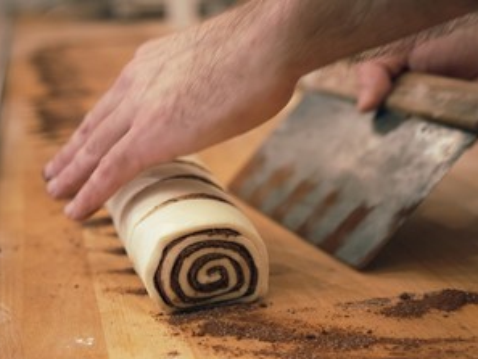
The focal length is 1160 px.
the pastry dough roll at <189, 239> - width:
0.07 meters
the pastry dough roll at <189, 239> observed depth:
0.61 meters
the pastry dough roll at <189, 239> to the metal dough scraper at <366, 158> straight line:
0.17 meters
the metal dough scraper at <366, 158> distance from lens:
0.73 meters
